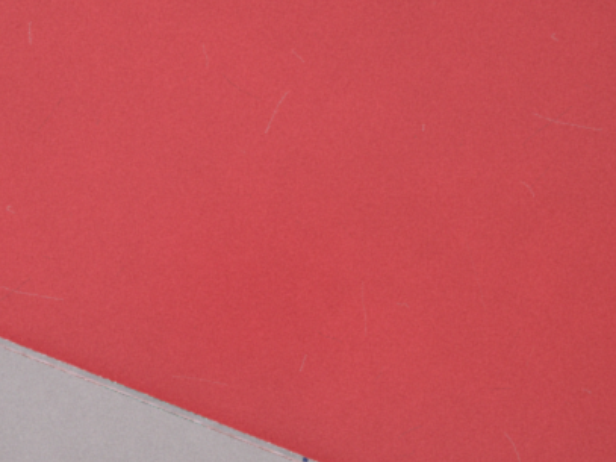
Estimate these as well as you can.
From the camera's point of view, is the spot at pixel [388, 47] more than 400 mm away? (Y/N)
N
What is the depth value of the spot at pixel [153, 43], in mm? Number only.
243
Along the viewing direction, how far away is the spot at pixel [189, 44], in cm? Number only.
24.3
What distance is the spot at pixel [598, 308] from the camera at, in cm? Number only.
25.5
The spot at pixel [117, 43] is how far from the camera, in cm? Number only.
24.2
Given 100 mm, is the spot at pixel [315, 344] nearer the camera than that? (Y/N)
N
